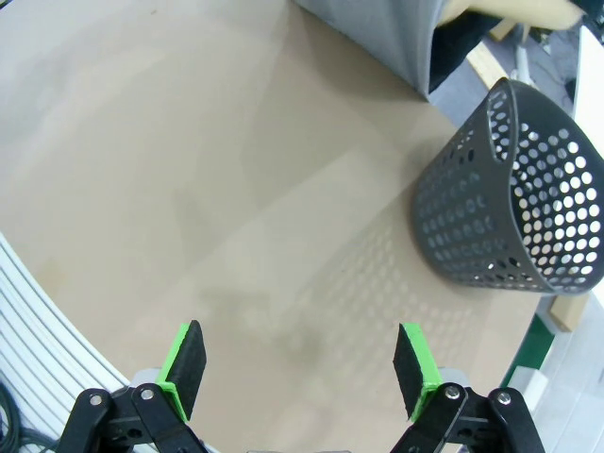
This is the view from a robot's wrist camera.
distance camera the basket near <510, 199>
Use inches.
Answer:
9.8 in
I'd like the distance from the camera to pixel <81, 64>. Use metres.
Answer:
0.406 m
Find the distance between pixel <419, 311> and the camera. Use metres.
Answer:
0.441 m
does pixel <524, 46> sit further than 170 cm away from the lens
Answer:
Yes
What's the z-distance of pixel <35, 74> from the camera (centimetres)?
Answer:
38.6 cm
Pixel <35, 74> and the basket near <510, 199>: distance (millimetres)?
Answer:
663 mm
